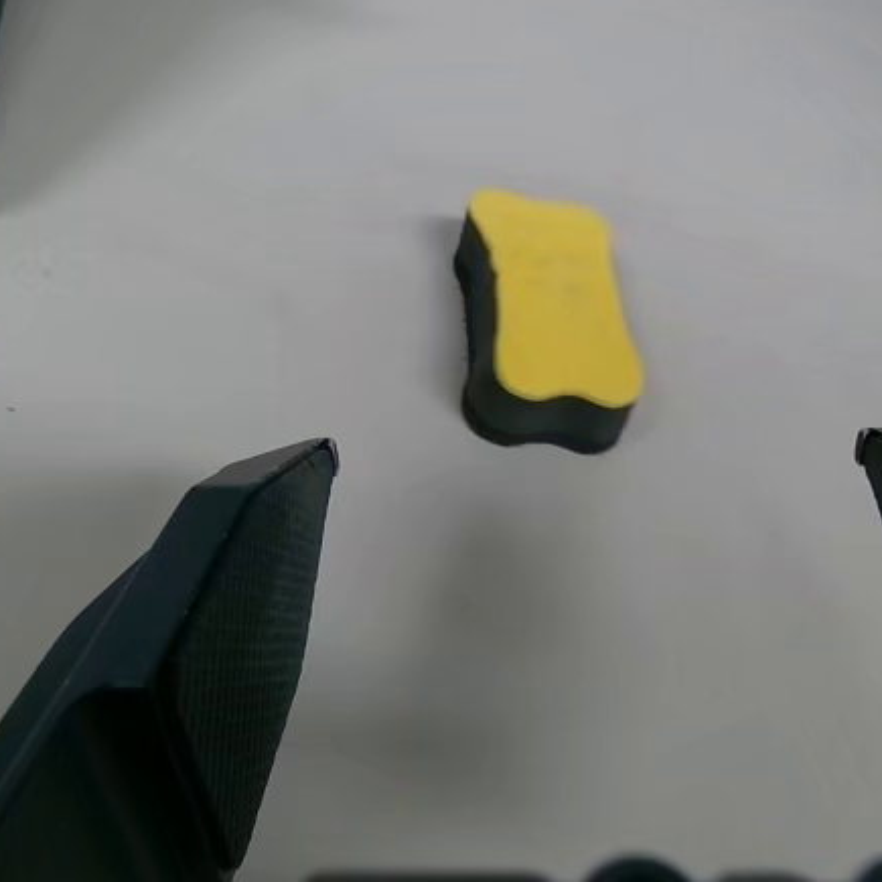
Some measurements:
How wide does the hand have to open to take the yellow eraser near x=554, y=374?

around 34 mm

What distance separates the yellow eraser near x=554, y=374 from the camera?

around 158 mm

